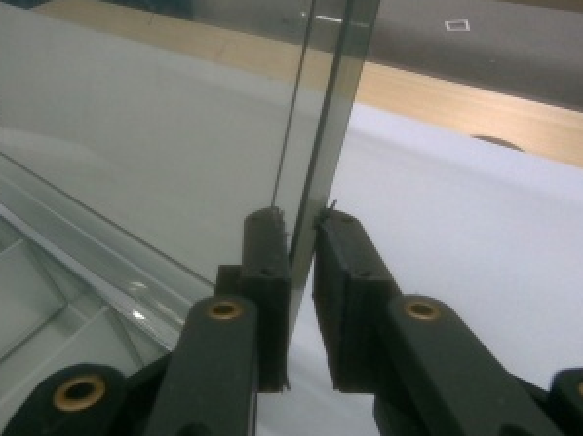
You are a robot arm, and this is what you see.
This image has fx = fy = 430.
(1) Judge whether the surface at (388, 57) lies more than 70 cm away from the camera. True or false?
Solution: True
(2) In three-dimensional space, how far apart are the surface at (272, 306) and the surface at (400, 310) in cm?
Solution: About 2.1 cm
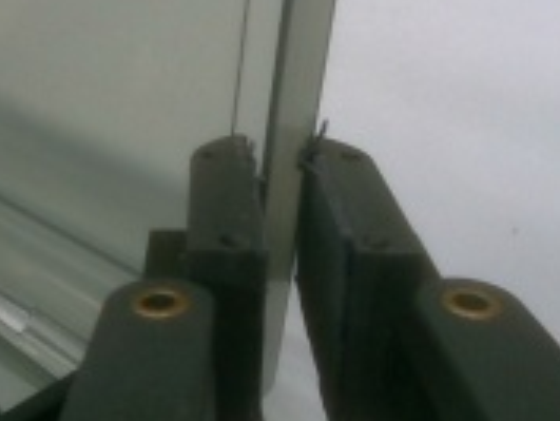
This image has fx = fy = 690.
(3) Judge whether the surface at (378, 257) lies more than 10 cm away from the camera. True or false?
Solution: False
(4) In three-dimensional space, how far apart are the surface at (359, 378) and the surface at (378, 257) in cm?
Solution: About 1.5 cm
